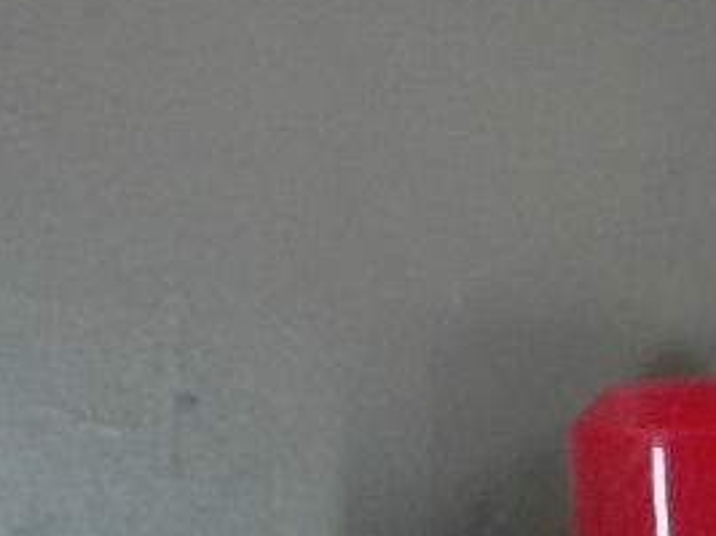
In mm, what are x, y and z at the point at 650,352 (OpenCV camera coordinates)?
(36, 10, 151)

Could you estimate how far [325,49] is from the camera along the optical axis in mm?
158

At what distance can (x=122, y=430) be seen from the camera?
0.161 meters

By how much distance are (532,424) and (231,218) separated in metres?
0.045

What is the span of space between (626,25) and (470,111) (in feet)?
0.071

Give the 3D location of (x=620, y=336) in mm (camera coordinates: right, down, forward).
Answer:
(32, 8, 151)

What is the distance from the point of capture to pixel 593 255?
15.2 cm

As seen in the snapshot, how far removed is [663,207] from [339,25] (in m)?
0.046

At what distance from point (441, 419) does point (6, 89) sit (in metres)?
0.068

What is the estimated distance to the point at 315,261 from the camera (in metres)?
0.158

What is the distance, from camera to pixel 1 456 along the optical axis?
0.164 meters

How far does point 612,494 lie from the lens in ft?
0.426

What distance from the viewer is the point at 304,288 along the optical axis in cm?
15.8

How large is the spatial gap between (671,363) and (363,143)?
0.047m

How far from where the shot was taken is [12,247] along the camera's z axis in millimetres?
164

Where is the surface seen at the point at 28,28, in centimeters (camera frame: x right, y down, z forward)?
(-4.0, -3.0, 16.4)

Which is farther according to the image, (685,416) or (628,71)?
(628,71)

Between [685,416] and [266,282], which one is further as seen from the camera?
[266,282]

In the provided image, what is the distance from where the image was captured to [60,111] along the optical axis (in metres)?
0.163

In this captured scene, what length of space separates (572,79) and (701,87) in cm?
1.6
